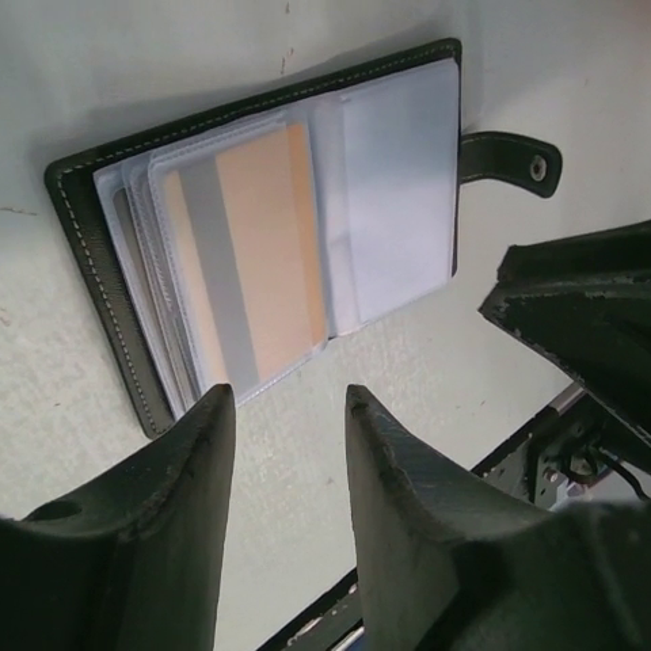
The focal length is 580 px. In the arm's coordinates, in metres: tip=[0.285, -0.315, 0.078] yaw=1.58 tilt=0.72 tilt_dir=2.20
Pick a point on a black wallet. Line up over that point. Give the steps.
Black wallet: at (257, 217)
Where the gripper would land: (193, 320)
Offset right in the picture ≈ 0.025 m
Offset up in the picture ≈ 0.029 m
Picture right, in the arm's axes = (cos(yaw), sin(yaw)) = (cos(1.58), sin(1.58)) = (-0.009, 1.000)
Picture up, in the arm's axes = (-sin(yaw), cos(yaw)) = (-1.000, -0.009)
Move = offset right × picture right + offset up × picture up = 0.025 × (-0.009, 1.000) + 0.029 × (-1.000, -0.009) = (-0.029, 0.025) m
Goal = tip + move = (0.285, -0.315) + (-0.029, 0.025) = (0.256, -0.290) m
Distance to move = √((-0.029)² + 0.025²) = 0.038 m
Already lined up (within 0.02 m)? 0.038 ≥ 0.02, so no
